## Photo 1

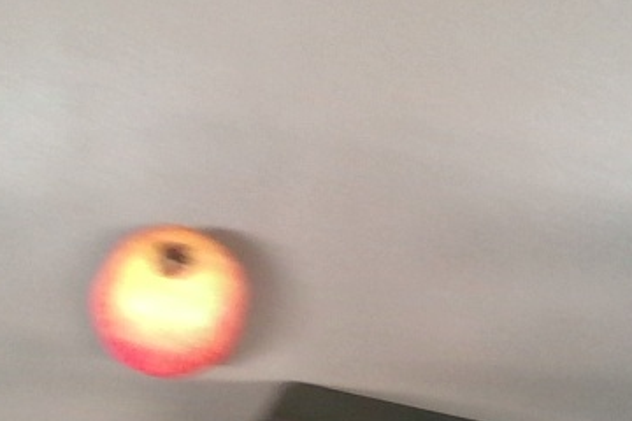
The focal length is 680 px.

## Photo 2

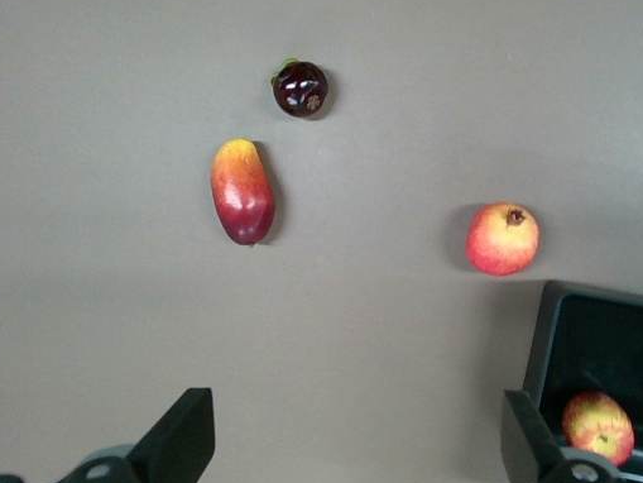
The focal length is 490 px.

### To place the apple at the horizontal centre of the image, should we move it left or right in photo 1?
Right

